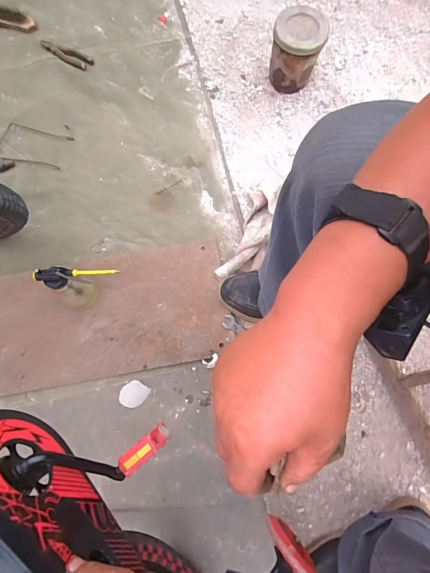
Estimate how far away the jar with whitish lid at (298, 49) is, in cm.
83.4
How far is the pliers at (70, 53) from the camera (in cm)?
88.4
